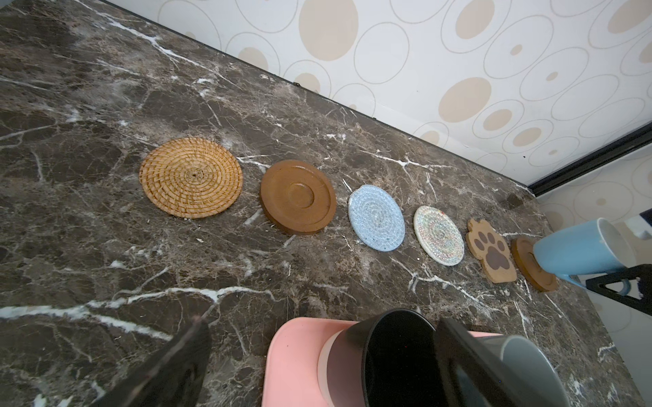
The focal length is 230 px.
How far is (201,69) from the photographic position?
365 millimetres

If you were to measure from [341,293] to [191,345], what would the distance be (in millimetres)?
224

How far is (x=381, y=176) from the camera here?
0.422 meters

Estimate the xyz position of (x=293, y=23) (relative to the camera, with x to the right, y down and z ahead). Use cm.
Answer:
(-5.4, -29.5, 40.2)

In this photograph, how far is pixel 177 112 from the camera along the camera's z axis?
31.0 centimetres

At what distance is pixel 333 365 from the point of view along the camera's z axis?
19.8 cm

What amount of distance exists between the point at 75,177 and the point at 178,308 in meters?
0.162

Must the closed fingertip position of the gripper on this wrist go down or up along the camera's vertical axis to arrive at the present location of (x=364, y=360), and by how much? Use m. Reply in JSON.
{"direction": "down", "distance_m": 0.050}

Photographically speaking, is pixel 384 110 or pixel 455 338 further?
pixel 384 110

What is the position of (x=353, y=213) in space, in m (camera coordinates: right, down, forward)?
(0.045, 0.014, 0.346)

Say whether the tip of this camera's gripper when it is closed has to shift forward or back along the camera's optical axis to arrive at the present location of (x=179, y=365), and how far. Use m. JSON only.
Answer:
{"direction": "back", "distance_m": 0.020}

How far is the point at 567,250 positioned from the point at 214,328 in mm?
576

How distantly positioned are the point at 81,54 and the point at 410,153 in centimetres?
54.7

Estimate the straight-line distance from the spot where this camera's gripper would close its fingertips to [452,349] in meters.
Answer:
0.049

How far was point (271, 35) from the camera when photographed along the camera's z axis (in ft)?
1.361

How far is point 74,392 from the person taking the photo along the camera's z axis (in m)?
0.166

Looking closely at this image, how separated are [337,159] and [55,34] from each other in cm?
40.1

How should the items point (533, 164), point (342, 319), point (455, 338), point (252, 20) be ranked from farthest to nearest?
point (533, 164) > point (252, 20) > point (342, 319) > point (455, 338)

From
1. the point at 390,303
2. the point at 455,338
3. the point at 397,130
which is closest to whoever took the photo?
the point at 455,338

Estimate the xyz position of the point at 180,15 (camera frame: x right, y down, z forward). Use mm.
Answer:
(-244, -300, 390)

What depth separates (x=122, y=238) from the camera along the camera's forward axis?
0.221 meters

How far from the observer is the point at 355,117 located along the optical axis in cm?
47.8

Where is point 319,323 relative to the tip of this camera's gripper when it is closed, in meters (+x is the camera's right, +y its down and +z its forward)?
(-0.004, 0.069, 0.150)

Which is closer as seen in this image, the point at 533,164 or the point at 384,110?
the point at 384,110

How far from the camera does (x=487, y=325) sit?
0.360 m

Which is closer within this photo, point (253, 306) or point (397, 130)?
point (253, 306)

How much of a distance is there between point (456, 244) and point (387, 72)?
0.341 metres
